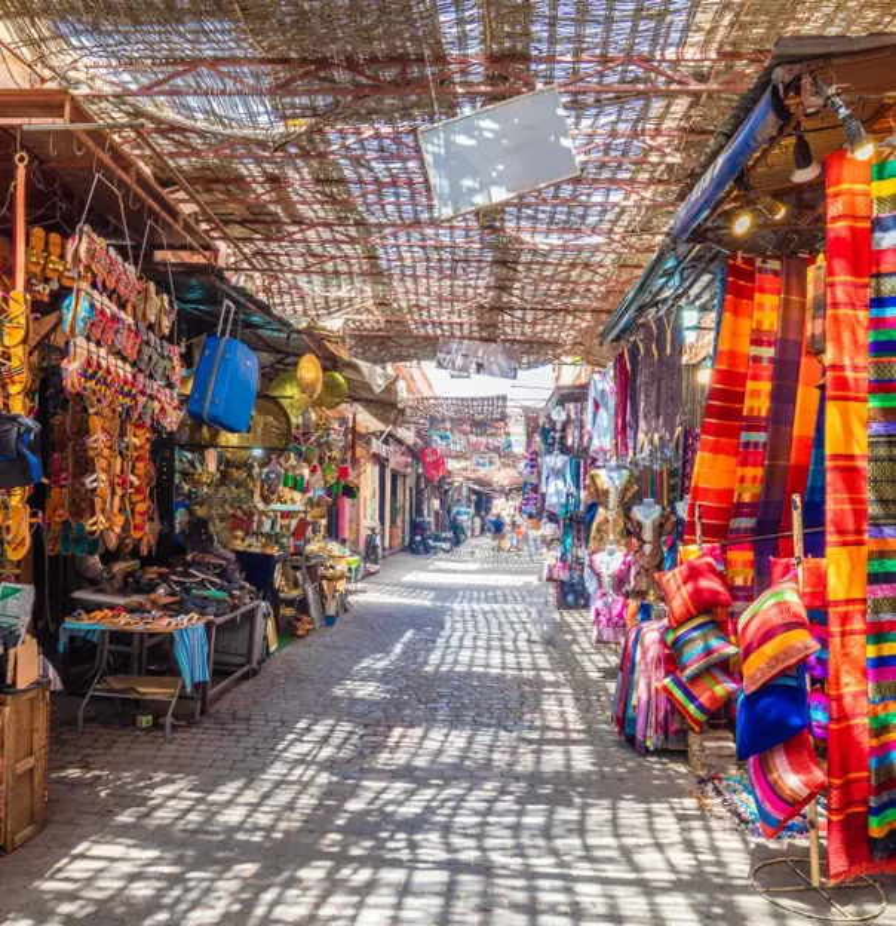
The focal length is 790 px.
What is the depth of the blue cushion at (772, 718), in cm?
325.6
